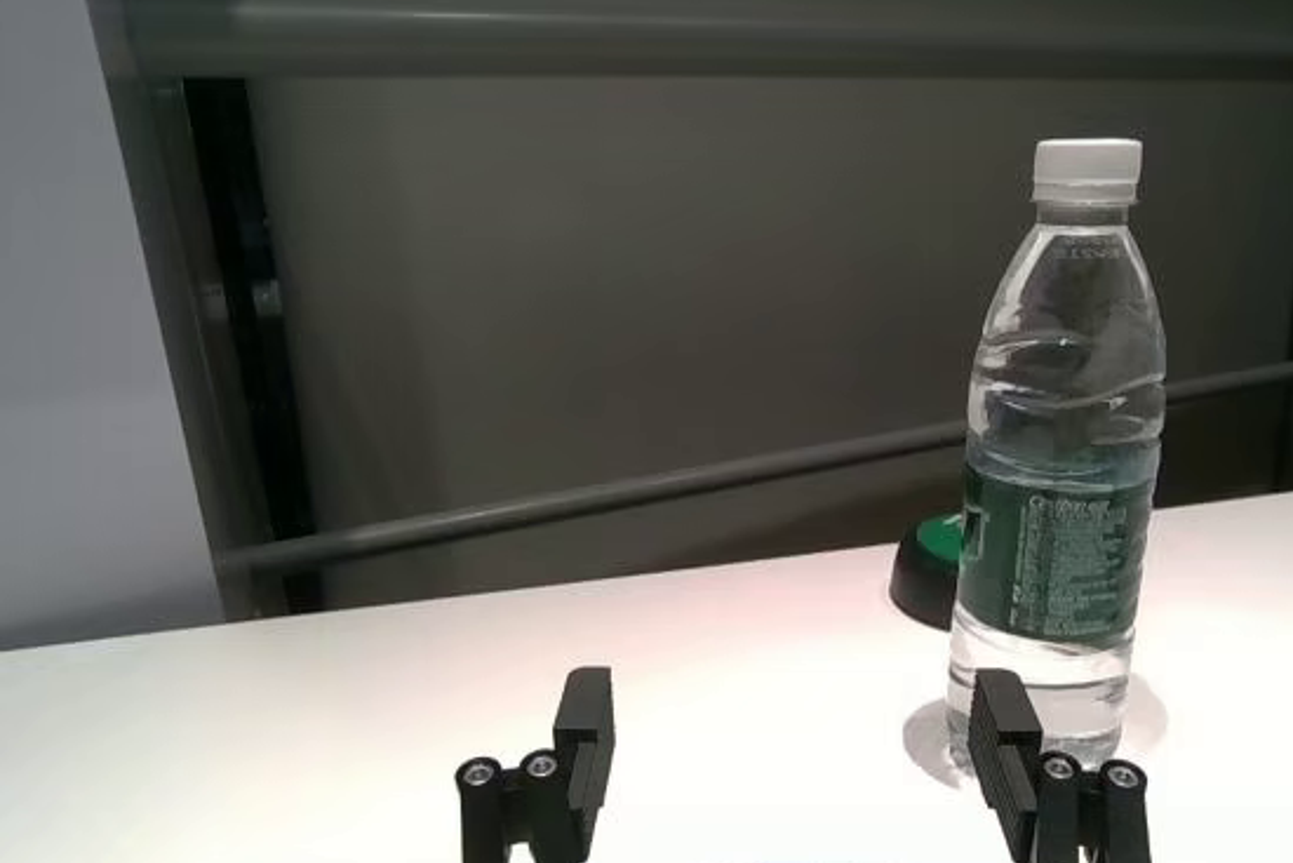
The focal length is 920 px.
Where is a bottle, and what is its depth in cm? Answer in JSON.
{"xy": [1068, 370], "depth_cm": 27.8}
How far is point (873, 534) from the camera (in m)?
1.102
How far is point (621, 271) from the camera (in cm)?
88.0
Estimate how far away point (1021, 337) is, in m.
0.285
